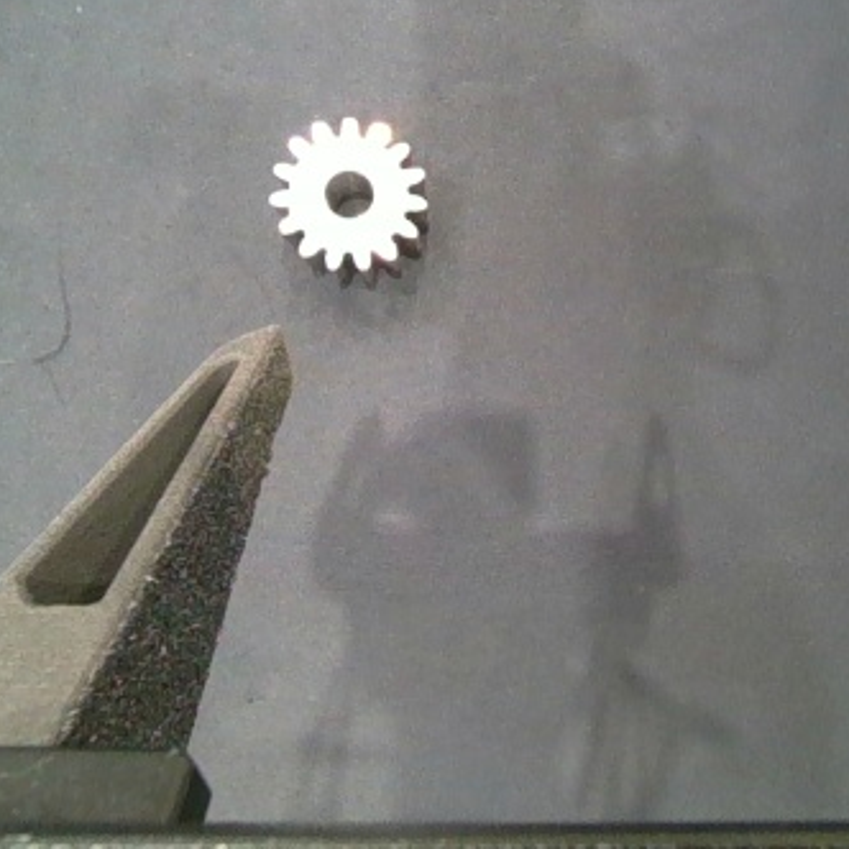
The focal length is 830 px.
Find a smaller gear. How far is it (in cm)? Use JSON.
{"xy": [349, 200], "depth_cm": 28.5}
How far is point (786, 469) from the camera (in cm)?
31.6
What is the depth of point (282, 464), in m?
0.294
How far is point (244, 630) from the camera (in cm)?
29.2
